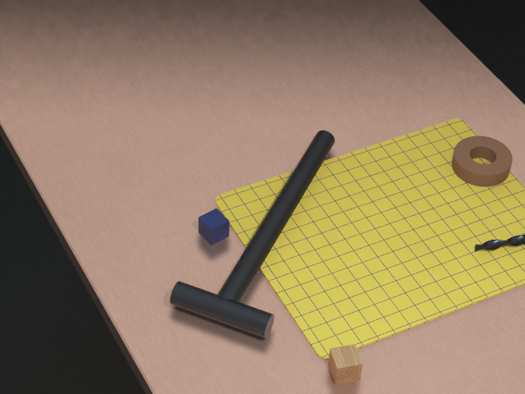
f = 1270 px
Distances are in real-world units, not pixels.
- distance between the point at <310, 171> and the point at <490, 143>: 23 centimetres
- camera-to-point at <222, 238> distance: 144 centimetres
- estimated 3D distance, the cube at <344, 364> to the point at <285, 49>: 55 centimetres
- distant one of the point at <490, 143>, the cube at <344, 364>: the point at <490, 143>
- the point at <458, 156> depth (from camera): 153 centimetres
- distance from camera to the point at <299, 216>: 147 centimetres
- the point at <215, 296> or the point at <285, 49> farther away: the point at <285, 49>
